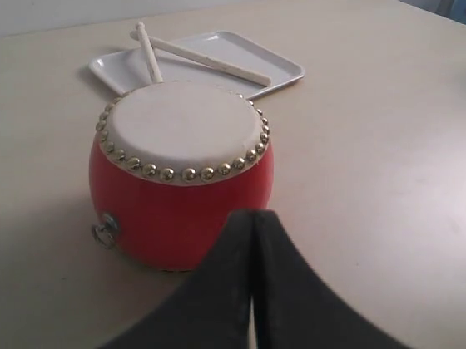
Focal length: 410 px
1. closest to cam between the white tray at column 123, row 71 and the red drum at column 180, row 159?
red drum
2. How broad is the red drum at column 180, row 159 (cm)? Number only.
12.8
